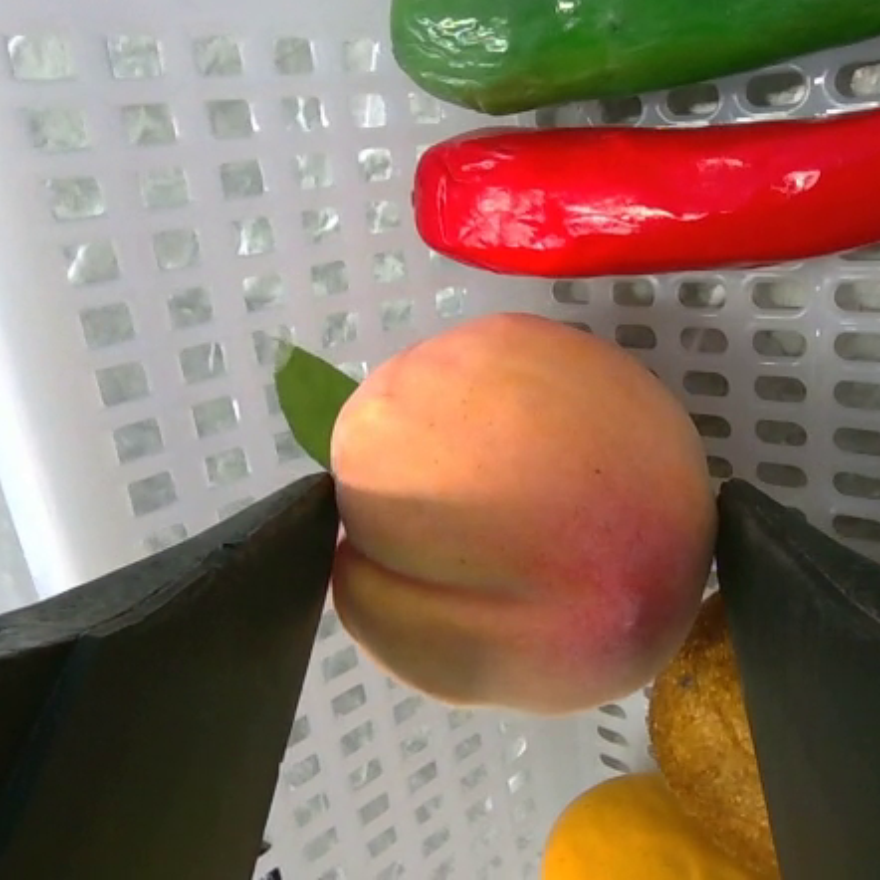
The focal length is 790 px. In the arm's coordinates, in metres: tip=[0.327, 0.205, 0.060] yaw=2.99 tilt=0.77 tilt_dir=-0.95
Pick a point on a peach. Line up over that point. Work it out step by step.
Peach: at (524, 512)
Where the gripper would land: (521, 495)
Gap right in the picture ≈ 0.017 m
Gap up in the picture ≈ 0.011 m, ignoring height (the point only appears below the landing spot because of the viewpoint)
Picture right, in the arm's axes = (cos(yaw), sin(yaw)) = (cos(2.99), sin(2.99)) = (-0.989, 0.151)
Picture up, in the arm's axes = (-sin(yaw), cos(yaw)) = (-0.151, -0.989)
Move = gap right × picture right + gap up × picture up = 0.017 × (-0.989, 0.151) + 0.011 × (-0.151, -0.989) = (-0.018, -0.008) m
New position = tip + move = (0.327, 0.205) + (-0.018, -0.008) = (0.309, 0.197) m
Length of the move = √((-0.018)² + (-0.008)²) = 0.01970 m
Lined up to begin with (within 0.02 m)? 0.01970 < 0.02, so yes
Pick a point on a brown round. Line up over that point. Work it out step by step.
Brown round: at (691, 721)
Where the gripper would land: (521, 495)
Gap right in the picture ≈ 0.037 m
Gap up in the picture ≈ -0.037 m
Picture right, in the arm's axes = (cos(yaw), sin(yaw)) = (cos(2.99), sin(2.99)) = (-0.989, 0.151)
Picture up, in the arm's axes = (-sin(yaw), cos(yaw)) = (-0.151, -0.989)
Move = gap right × picture right + gap up × picture up = 0.037 × (-0.989, 0.151) + (-0.037) × (-0.151, -0.989) = (-0.031, 0.042) m
New position = tip + move = (0.327, 0.205) + (-0.031, 0.042) = (0.296, 0.247) m
Length of the move = √((-0.031)² + 0.042²) = 0.052 m
Lined up to begin with (within 0.02 m)? 0.052 ≥ 0.02, so no
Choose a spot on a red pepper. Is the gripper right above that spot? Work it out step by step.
Red pepper: at (793, 174)
Where the gripper would land: (521, 495)
Gap right in the picture ≈ 0.041 m
Gap up in the picture ≈ 0.060 m
Picture right, in the arm's axes = (cos(yaw), sin(yaw)) = (cos(2.99), sin(2.99)) = (-0.989, 0.151)
Picture up, in the arm's axes = (-sin(yaw), cos(yaw)) = (-0.151, -0.989)
Move = gap right × picture right + gap up × picture up = 0.041 × (-0.989, 0.151) + 0.060 × (-0.151, -0.989) = (-0.050, -0.053) m
New position = tip + move = (0.327, 0.205) + (-0.050, -0.053) = (0.277, 0.152) m
Length of the move = √((-0.050)² + (-0.053)²) = 0.073 m
Lined up (within 0.02 m)? 0.073 ≥ 0.02, so no
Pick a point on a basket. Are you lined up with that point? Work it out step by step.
Basket: at (156, 223)
Where the gripper would land: (521, 495)
Gap right in the picture ≈ -0.048 m
Gap up in the picture ≈ 0.051 m
Picture right, in the arm's axes = (cos(yaw), sin(yaw)) = (cos(2.99), sin(2.99)) = (-0.989, 0.151)
Picture up, in the arm's axes = (-sin(yaw), cos(yaw)) = (-0.151, -0.989)
Move = gap right × picture right + gap up × picture up = -0.048 × (-0.989, 0.151) + 0.051 × (-0.151, -0.989) = (0.040, -0.058) m
New position = tip + move = (0.327, 0.205) + (0.040, -0.058) = (0.367, 0.147) m
Length of the move = √(0.040² + (-0.058)²) = 0.070 m
Lined up (within 0.02 m)? 0.070 ≥ 0.02, so no
